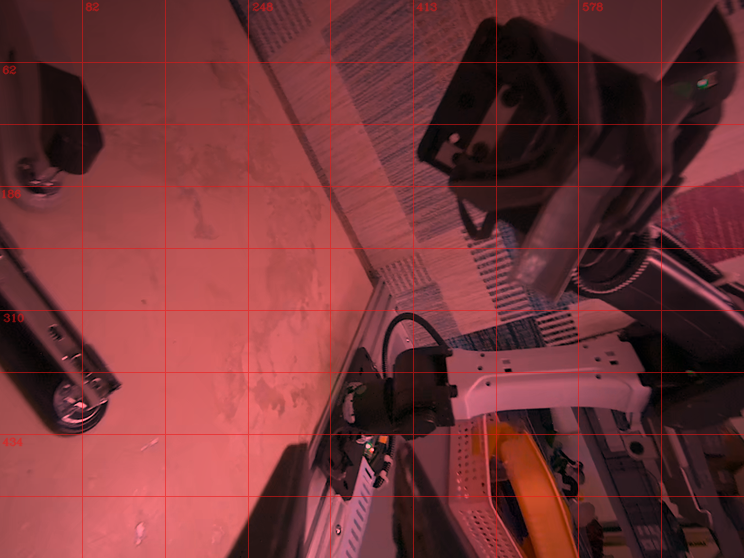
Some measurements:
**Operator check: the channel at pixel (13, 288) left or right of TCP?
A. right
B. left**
B.

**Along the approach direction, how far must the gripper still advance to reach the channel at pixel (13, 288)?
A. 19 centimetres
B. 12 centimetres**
B.

